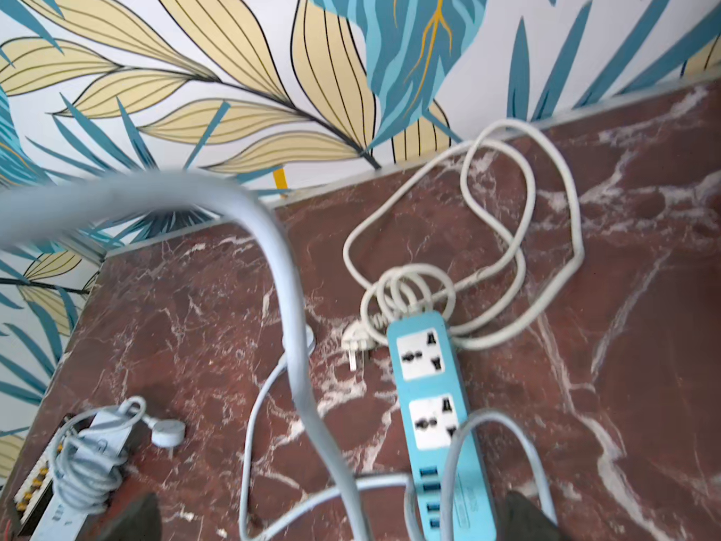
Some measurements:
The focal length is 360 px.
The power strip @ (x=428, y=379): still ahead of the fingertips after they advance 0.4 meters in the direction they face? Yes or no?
No
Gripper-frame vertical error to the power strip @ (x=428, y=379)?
0.088 meters down
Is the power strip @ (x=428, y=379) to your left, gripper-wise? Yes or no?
No
